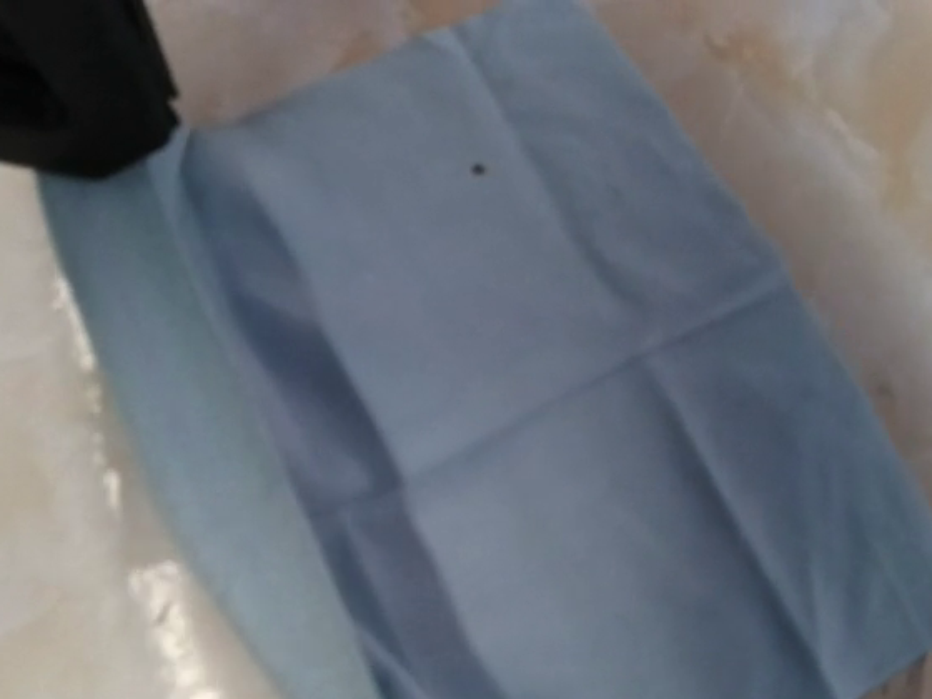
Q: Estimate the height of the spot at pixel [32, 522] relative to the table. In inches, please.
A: 0.0
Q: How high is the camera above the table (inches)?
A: 5.0
